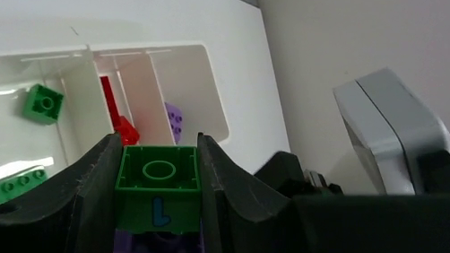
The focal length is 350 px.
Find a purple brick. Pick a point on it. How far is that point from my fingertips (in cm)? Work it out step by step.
Where the fingertips would meet: pixel (158, 142), depth ~ 14.9 cm
Purple brick: pixel (174, 113), depth ~ 47.1 cm
Forward = object depth - fingertip depth = 47.1 - 14.9 = 32.2 cm
Right of the fingertips ~ 0.6 cm
Down from the fingertips ~ 0.2 cm
Straight-line distance = sqrt(forward**2 + right**2 + down**2) = sqrt(32.2**2 + 0.6**2 + 0.2**2) = 32.2 cm
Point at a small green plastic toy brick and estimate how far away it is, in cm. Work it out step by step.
Location: (158, 187)
Edges: (158, 146), (158, 231)
Size in pixels = 231 - 146 = 85 px
Actual size ~ 3.3 cm
Distance from the camera = focal length * actual size / size in pixels = 350 * 3.3 / 85 = 13.6 cm
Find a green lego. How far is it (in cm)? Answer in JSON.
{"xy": [8, 187], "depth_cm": 32.3}
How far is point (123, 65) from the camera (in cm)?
44.3
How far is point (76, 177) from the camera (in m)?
0.095
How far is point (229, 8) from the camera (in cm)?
76.0
